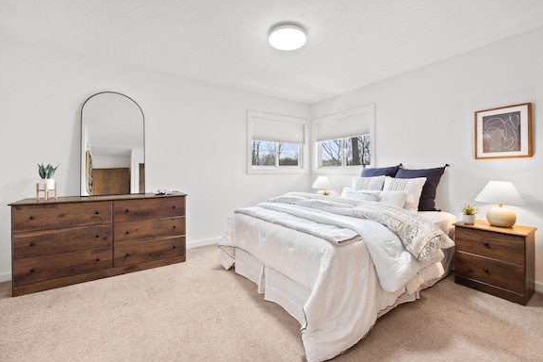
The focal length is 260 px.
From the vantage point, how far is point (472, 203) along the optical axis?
2.75 m

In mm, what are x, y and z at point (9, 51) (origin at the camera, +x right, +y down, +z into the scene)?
(-2617, -1302, 2710)

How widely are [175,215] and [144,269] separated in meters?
0.65

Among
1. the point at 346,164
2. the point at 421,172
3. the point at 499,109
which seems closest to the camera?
the point at 499,109

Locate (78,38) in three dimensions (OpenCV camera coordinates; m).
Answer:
(-1.89, -1.41, 2.63)

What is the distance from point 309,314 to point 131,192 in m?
2.70

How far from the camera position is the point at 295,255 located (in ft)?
6.15

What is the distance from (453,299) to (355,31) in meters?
2.50

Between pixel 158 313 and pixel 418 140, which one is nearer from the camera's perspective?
pixel 158 313

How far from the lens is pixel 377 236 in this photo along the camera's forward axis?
1810 millimetres

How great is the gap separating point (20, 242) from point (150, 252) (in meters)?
1.07

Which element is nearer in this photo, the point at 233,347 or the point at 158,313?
the point at 233,347

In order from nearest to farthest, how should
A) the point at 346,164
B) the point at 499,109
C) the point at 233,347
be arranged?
the point at 233,347, the point at 499,109, the point at 346,164

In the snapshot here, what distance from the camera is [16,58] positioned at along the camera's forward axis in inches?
108

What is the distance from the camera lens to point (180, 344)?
169cm

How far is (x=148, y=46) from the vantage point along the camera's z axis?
110 inches

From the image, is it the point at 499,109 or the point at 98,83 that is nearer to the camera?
the point at 499,109

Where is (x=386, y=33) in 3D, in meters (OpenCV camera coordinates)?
(1.09, -1.40, 2.42)

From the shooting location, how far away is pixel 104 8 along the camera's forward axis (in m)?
2.16

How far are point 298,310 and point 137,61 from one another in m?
3.23

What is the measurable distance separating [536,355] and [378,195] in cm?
167

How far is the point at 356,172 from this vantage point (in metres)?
4.15

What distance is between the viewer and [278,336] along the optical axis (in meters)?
1.75
